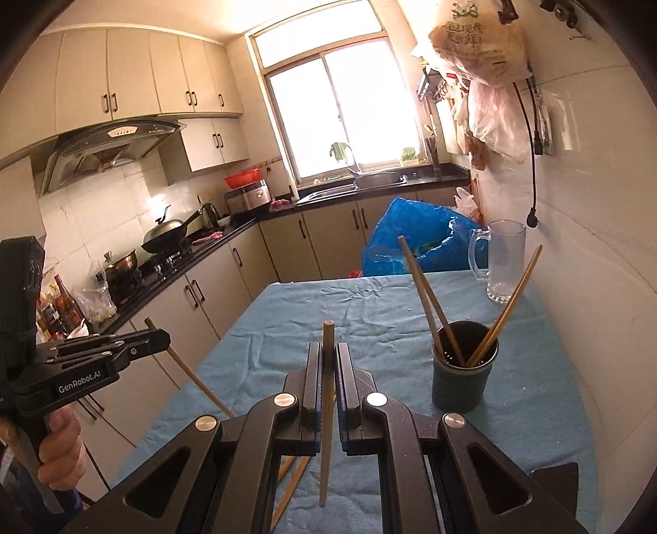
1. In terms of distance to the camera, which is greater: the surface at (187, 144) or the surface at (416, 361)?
The surface at (187, 144).
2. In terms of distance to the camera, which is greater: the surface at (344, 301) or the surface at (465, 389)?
The surface at (344, 301).
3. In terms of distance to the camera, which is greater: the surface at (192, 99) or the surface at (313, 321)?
The surface at (192, 99).
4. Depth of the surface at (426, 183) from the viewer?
Approximately 1279mm.
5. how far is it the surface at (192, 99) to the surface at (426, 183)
Approximately 1685mm.
